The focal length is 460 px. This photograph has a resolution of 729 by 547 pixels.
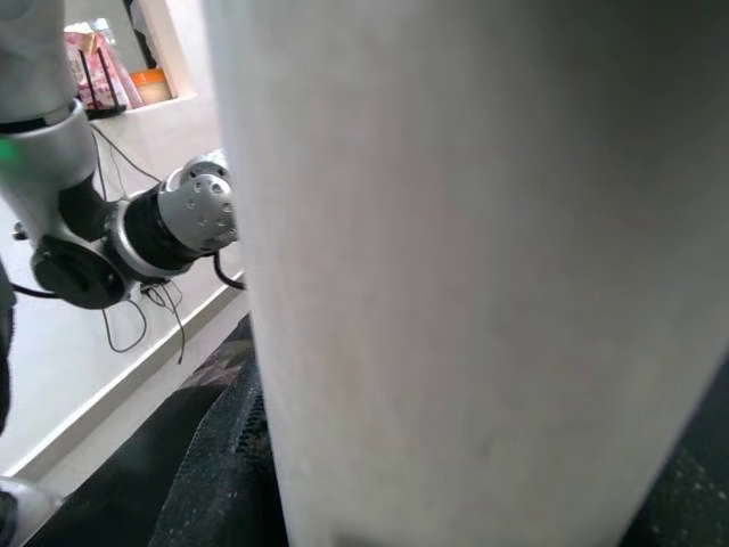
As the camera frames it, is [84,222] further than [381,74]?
Yes

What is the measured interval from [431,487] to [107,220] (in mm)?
324

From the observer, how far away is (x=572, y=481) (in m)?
0.059

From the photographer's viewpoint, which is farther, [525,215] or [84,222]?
[84,222]

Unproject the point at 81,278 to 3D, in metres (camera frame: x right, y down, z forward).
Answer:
(-0.195, 0.006, 0.313)

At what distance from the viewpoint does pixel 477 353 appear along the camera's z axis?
5.1 cm

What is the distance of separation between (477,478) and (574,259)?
3.1 centimetres

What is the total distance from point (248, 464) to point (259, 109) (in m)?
0.047

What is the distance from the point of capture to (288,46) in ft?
0.147

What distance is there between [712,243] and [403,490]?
46 mm

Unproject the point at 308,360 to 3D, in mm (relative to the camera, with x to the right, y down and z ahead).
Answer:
(-7, 12, 58)

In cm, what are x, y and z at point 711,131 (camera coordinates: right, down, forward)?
(3.2, -1.3, 4.2)

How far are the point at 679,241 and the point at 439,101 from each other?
0.028 metres

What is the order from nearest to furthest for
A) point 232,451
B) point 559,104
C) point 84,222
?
point 559,104
point 232,451
point 84,222

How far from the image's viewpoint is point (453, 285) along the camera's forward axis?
0.048 metres

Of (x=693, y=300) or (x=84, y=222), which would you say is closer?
(x=693, y=300)

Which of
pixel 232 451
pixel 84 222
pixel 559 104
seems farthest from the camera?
pixel 84 222

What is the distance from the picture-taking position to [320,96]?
0.045 metres

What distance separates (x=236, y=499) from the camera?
2.37 inches

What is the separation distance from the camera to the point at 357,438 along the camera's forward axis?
5.9 cm

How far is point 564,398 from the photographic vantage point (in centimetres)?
5.3

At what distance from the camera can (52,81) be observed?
0.915 ft
